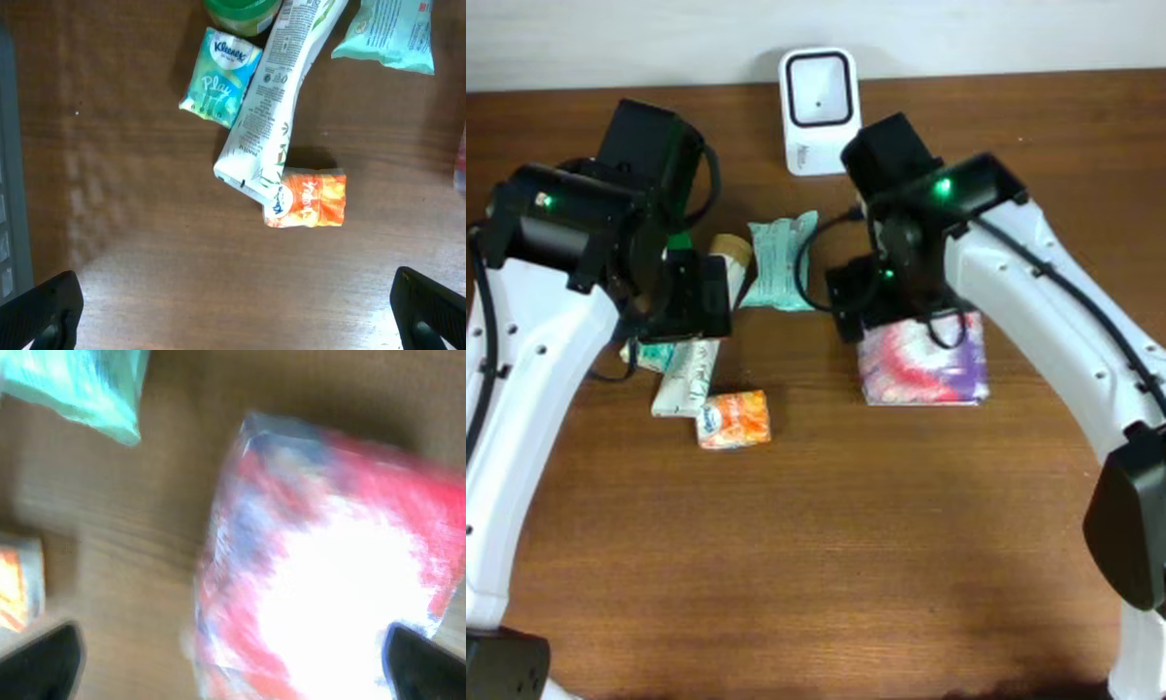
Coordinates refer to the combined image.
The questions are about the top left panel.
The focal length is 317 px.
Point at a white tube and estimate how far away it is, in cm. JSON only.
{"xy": [273, 97], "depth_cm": 25.9}
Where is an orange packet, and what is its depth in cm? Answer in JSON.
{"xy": [308, 198], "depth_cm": 29.0}
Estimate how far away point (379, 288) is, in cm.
32.9
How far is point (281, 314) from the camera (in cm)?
34.3
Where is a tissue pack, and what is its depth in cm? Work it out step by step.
Pixel: (217, 80)
Opposite edges: (203, 117), (236, 36)
Apparent span = √((236 - 203)² + (117 - 36)²) = 87 px
Actual span ≈ 7.4 cm
Depth = focal length × actual span / apparent span = 317 × 7.4 / 87 = 27.0 cm
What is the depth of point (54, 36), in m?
0.30
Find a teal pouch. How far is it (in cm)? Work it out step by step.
Pixel: (385, 35)
Opposite edges: (345, 37), (430, 37)
Apparent span = 430 - 345 = 85 px
Actual span ≈ 6.4 cm
Depth = focal length × actual span / apparent span = 317 × 6.4 / 85 = 23.9 cm
